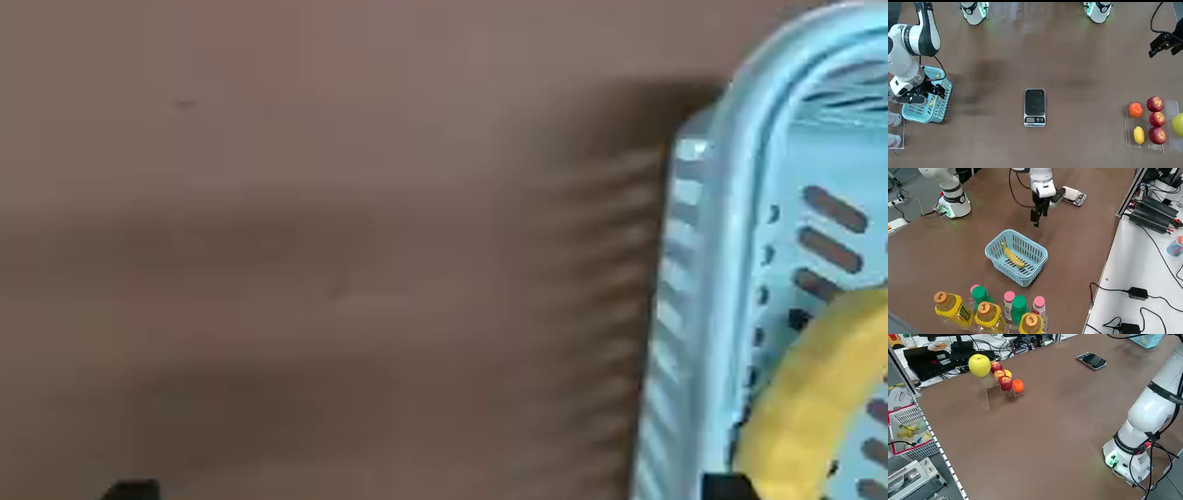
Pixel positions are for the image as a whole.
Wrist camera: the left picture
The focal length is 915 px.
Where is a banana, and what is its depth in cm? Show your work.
Location: (826, 381)
Endpoints: (761, 387), (849, 426)
Size in the image = √((849 − 761)² + (426 − 387)²) = 96 px
True size ≈ 3.6 cm
Distance from the camera = focal length × true size / size in the image = 915 × 3.6 / 96 = 34.3 cm
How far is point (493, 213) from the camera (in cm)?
39.4
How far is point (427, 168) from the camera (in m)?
0.392
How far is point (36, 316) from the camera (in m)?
0.382
